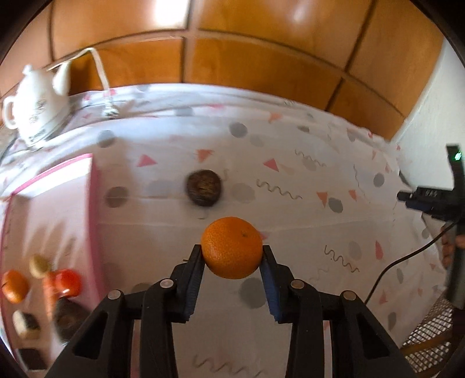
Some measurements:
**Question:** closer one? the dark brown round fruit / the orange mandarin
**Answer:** The orange mandarin.

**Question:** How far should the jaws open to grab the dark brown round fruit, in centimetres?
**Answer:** Roughly 4.1 cm.

